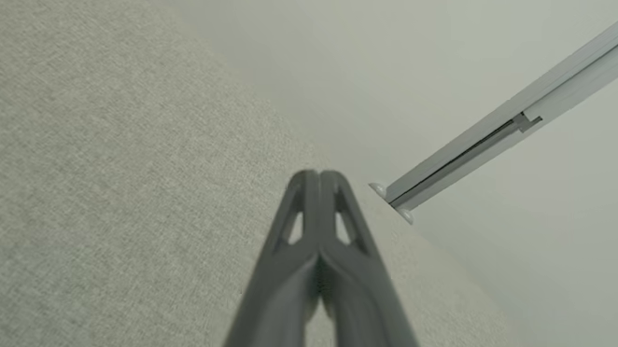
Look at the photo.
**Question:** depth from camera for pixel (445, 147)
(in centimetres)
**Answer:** about 72.2cm

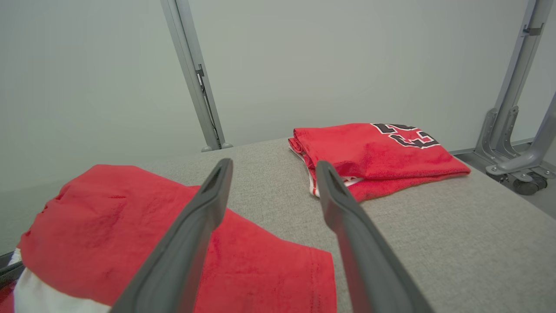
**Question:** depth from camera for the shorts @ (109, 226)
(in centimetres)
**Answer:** about 17.9cm

